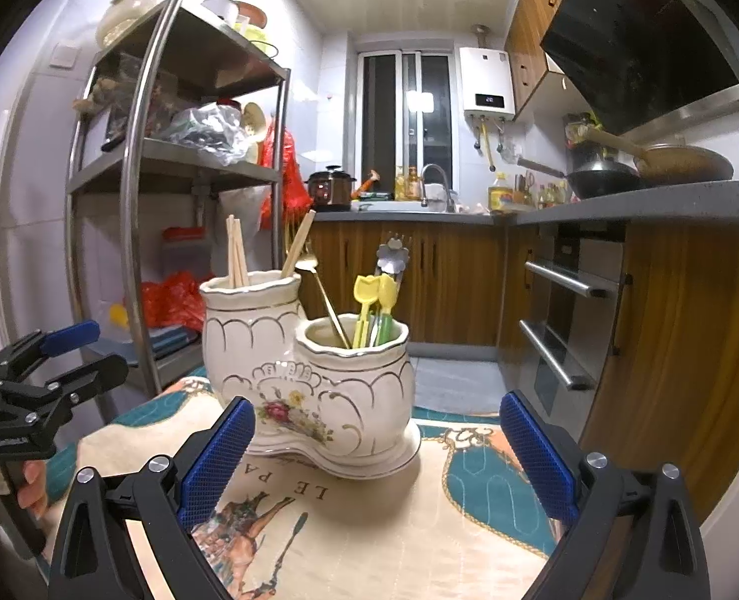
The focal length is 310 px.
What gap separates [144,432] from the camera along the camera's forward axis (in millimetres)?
238

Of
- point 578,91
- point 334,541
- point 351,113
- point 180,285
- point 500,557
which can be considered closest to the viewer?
point 500,557

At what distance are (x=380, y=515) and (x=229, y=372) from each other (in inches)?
5.89

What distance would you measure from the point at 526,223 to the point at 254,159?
0.958 m

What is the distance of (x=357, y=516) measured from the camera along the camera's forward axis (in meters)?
0.179

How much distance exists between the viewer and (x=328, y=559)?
140 mm

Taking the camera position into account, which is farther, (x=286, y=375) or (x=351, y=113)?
(x=351, y=113)

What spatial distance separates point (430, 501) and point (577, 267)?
68.0cm

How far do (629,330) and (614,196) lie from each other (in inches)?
9.38

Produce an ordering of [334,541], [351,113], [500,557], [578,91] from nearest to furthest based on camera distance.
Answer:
[500,557] → [334,541] → [578,91] → [351,113]

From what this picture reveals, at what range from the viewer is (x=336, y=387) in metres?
0.187

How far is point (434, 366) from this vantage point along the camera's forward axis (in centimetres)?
157.0

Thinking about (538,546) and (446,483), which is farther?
(446,483)

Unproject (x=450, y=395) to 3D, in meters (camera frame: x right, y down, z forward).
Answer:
(0.360, 0.424, 1.287)

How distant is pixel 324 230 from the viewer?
64.68 inches

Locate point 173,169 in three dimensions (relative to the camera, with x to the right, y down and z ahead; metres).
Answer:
(-0.457, -0.309, 0.563)

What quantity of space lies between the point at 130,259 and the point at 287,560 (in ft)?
1.698

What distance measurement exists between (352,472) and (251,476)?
0.088 m

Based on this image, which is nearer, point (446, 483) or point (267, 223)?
point (446, 483)

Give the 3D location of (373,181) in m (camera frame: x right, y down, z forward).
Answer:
(0.025, -0.874, 2.149)

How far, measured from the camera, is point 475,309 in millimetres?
1552

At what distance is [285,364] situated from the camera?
0.206m

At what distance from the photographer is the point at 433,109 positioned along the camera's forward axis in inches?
78.17
